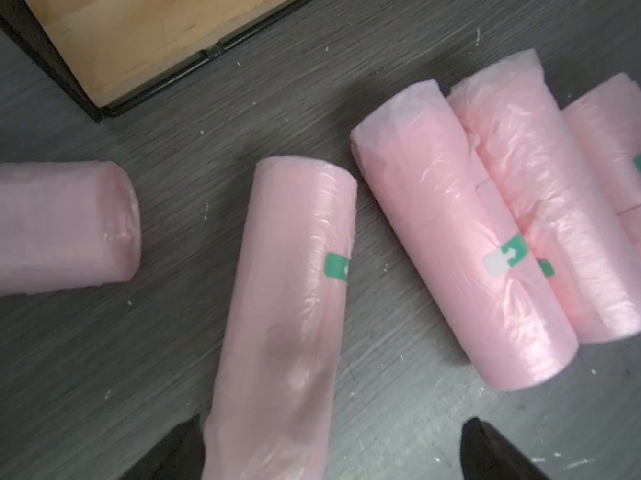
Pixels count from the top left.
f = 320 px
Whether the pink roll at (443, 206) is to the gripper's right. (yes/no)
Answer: yes
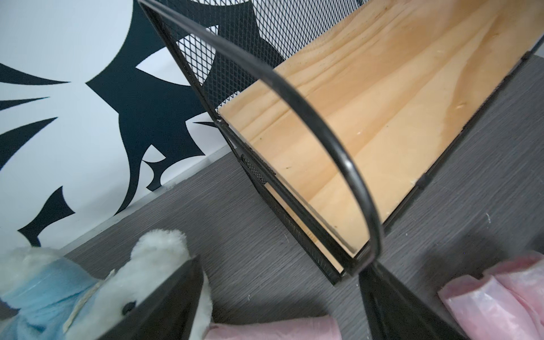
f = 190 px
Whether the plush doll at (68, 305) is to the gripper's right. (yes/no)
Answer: no
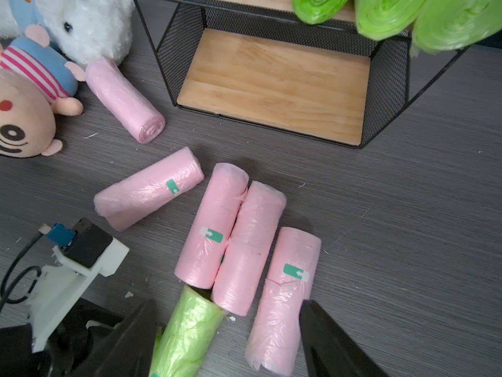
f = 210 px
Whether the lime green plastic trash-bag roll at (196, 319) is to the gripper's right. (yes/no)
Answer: no
